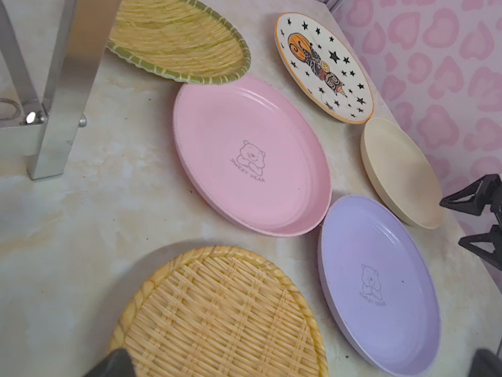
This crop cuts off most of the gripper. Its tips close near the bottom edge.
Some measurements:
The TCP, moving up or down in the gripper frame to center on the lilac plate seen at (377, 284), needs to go 22.4 cm down.
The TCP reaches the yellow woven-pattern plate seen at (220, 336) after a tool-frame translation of 6.1 cm to the left, 13.7 cm down and 12.1 cm forward.
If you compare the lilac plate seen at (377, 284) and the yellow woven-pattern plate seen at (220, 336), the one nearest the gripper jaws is the yellow woven-pattern plate.
